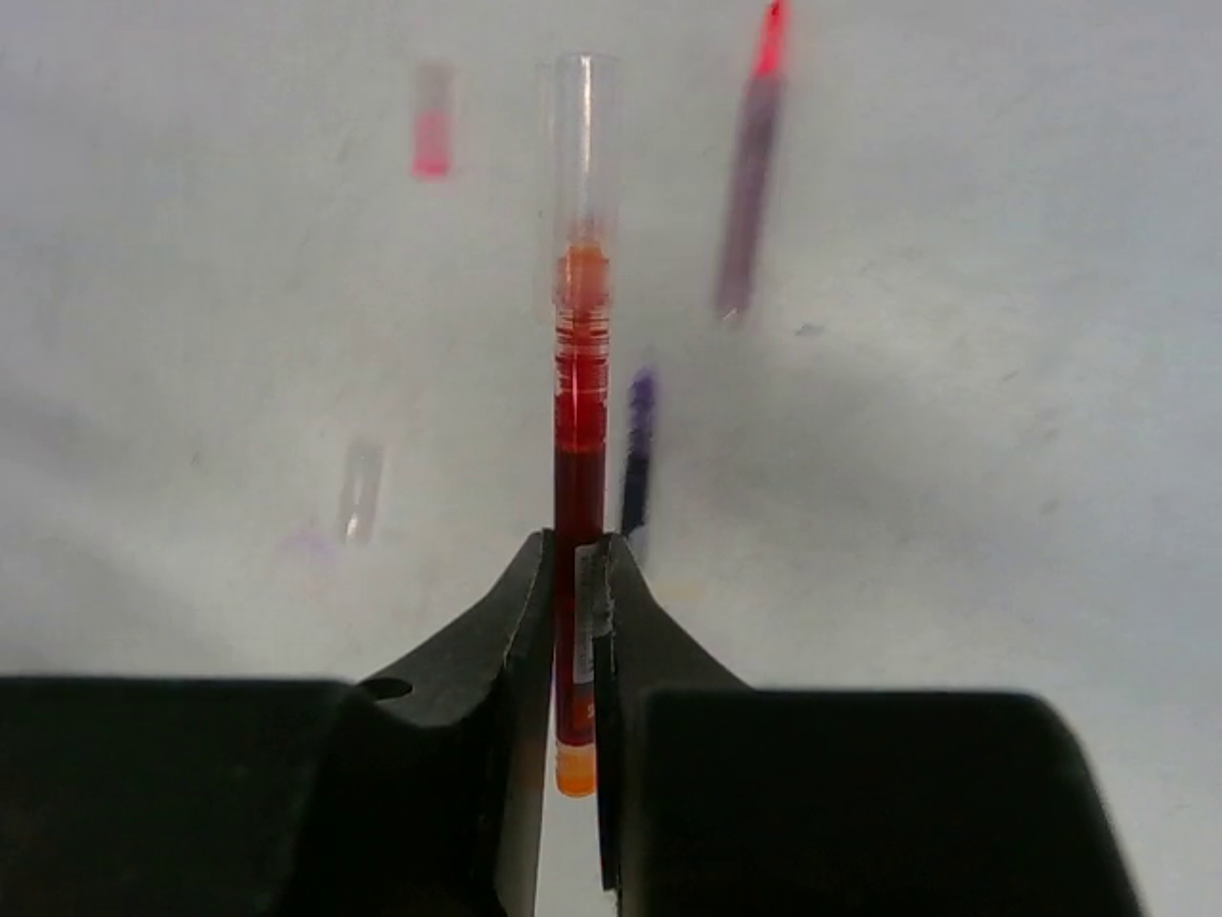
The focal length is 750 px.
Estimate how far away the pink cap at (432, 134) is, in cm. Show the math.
Real size ≈ 4.3 cm
Opposite edges: (431, 178), (434, 62)
Size in pixels = √((434 - 431)² + (178 - 62)²) = 116 px
Distance = focal length × real size / size in pixels = 750 × 4.3 / 116 = 27.8 cm
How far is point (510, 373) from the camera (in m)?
0.288
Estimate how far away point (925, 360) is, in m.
0.246
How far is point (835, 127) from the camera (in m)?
0.245
